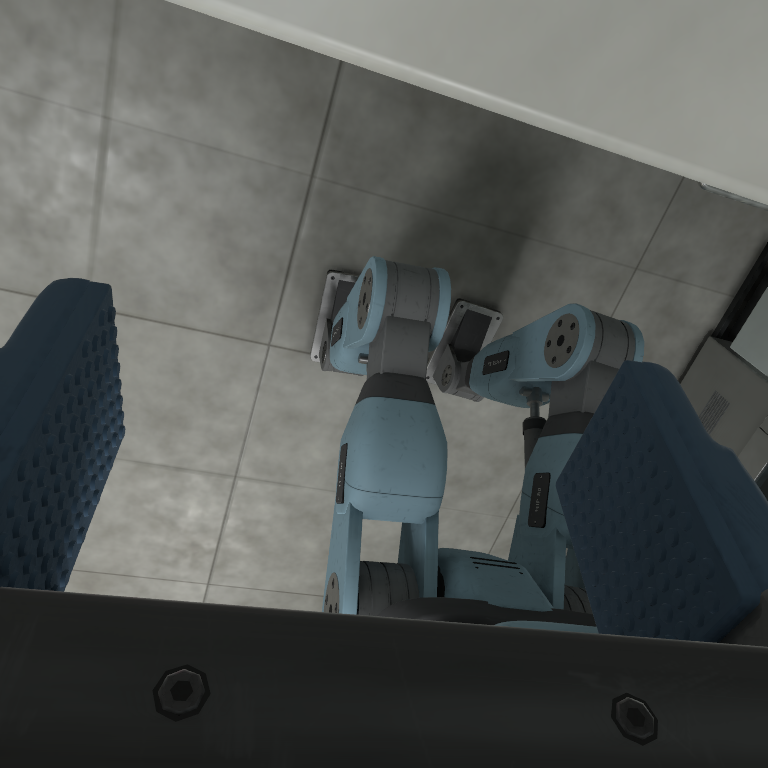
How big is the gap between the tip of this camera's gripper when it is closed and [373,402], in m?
0.765

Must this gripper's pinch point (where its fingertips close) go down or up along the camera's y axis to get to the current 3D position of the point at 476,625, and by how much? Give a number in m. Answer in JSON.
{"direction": "down", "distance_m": 0.023}

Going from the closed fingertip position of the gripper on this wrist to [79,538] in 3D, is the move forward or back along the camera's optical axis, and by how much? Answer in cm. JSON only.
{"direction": "back", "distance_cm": 2.0}

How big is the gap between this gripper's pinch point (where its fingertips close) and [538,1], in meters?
0.407

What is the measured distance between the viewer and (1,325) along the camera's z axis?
1409mm

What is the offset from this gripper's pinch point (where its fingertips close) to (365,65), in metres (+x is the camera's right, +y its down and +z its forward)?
(-0.009, -0.218, 0.308)

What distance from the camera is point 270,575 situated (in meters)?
1.905

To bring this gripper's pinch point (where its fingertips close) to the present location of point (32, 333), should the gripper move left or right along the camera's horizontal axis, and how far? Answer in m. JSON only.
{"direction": "left", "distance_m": 0.049}

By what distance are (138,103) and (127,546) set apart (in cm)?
113.8

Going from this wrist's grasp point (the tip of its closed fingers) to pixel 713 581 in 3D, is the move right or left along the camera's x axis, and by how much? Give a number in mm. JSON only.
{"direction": "right", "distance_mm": 51}

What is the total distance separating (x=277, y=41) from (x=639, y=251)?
0.926m

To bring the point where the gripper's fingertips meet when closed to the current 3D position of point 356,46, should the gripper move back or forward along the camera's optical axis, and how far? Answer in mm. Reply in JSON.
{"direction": "forward", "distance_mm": 297}

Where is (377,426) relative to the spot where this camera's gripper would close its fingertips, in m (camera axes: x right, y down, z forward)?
(-0.005, 0.054, 0.741)

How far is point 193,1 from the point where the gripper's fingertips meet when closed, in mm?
382

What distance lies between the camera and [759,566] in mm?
91

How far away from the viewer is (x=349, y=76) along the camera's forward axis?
4.126 feet

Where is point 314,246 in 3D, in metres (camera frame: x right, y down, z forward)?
(-0.152, -0.300, 1.420)

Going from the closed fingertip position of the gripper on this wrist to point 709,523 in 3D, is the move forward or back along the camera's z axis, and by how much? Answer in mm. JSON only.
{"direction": "back", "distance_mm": 35}

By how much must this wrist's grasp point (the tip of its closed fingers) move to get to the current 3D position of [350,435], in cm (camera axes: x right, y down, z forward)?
(-4.3, 6.9, 76.9)

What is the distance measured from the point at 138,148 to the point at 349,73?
1.429 feet
